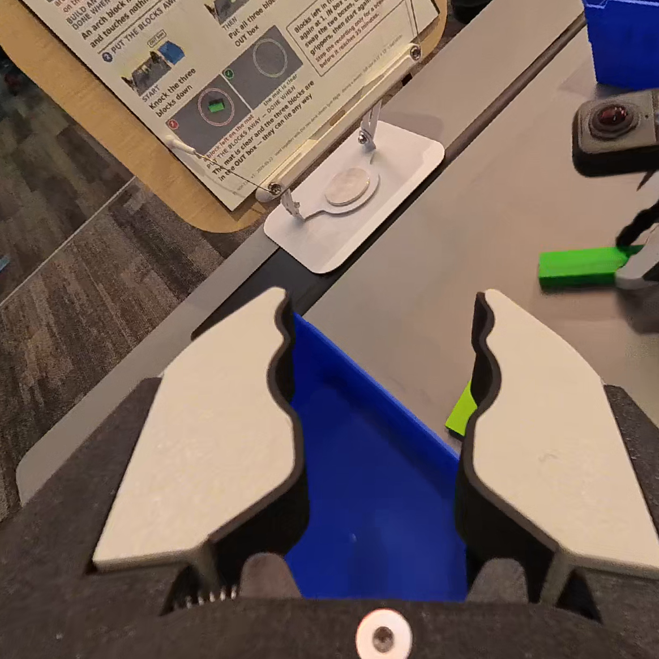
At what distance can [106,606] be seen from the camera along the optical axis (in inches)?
2.37

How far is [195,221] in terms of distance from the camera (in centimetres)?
42.8

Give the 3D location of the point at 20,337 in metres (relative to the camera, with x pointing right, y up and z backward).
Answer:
(-1.427, -0.032, -2.399)

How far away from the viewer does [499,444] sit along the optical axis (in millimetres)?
75

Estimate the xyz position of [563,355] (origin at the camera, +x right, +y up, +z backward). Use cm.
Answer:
(5.2, -0.6, -9.4)

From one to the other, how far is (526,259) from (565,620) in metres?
0.417

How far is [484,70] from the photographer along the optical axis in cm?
58.2

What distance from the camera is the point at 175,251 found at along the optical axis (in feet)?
6.965

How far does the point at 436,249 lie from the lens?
0.477 m

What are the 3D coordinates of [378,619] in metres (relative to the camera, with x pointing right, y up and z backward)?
(0.006, -0.033, -0.052)

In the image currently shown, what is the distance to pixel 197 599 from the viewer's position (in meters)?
0.068

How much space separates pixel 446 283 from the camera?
17.73 inches

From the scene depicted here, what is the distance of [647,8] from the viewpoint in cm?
36.2
